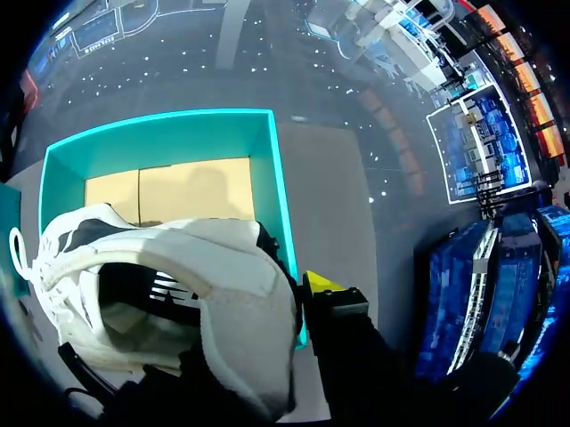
| farther one between the surface at (281, 116) and the surface at (275, 195) | surface at (281, 116) |
| the surface at (267, 73) distance to camera (cm) | 39.5 |
| camera-nearest of the surface at (301, 343) and the surface at (303, 159) | surface at (301, 343) |
